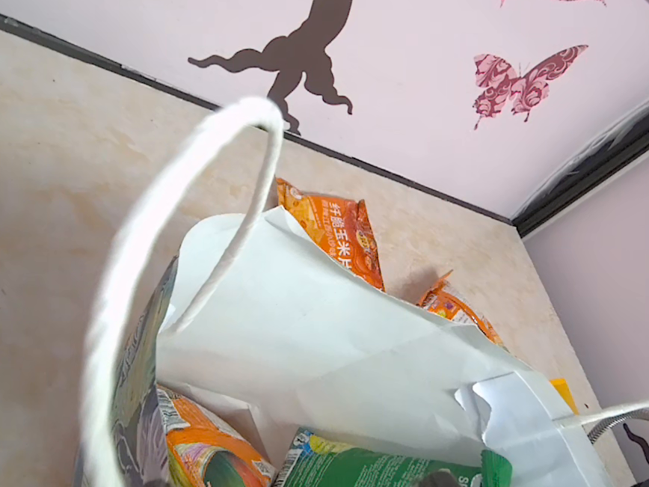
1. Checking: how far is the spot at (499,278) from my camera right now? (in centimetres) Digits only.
85.0
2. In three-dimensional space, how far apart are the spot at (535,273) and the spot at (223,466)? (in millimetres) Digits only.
789
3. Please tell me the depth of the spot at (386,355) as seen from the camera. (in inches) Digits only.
10.2
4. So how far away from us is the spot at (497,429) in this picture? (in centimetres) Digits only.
26.7
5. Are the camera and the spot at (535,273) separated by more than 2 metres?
No
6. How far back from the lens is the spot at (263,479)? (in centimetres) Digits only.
31.0
